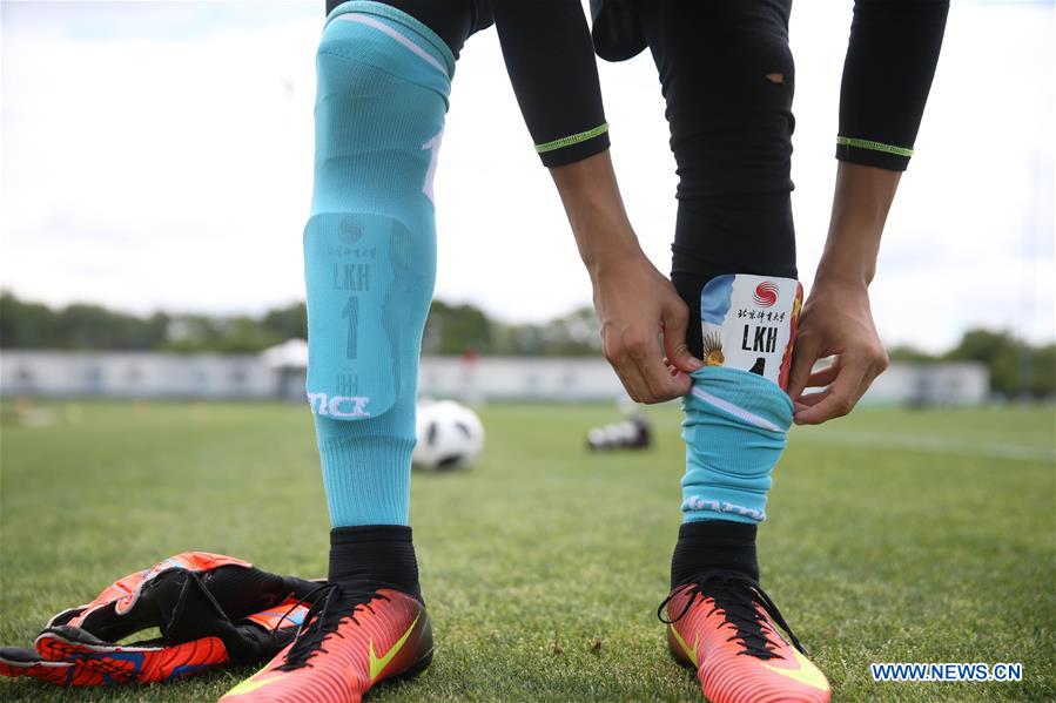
How far away does the black ankle sock seen at (713, 549) sit from the point where this was shot?
105.9 cm
Of the two, the light blue sock seen at (731, 444) and the soccer ball seen at (446, 436), which is closest to the camera?
The light blue sock
What is the longest measurement of the sock cuff seen at (740, 398)?
9.2 cm
Say how far the light blue sock seen at (731, 444) is from the sock cuff seen at (740, 398).
4.2 cm
